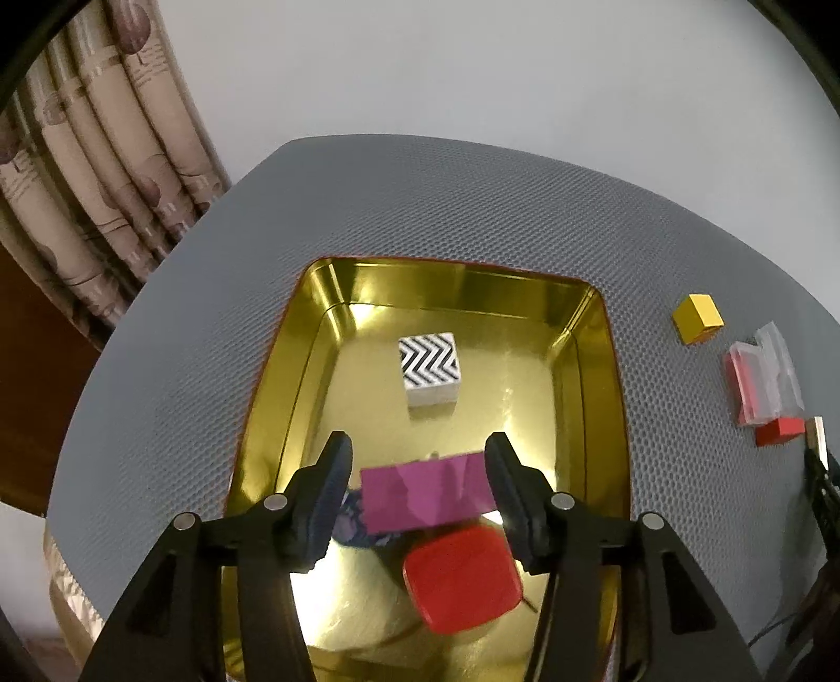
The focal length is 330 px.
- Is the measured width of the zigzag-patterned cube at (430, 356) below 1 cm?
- nope
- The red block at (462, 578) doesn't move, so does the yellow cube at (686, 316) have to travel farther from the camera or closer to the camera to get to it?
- closer
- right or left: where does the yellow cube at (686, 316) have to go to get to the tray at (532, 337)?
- left
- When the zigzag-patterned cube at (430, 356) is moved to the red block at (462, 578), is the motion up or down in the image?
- down
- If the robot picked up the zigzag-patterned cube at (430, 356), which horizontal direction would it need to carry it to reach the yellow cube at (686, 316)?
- right
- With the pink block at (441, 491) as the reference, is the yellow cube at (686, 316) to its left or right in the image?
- right
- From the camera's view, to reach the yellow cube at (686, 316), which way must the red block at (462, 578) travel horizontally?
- right
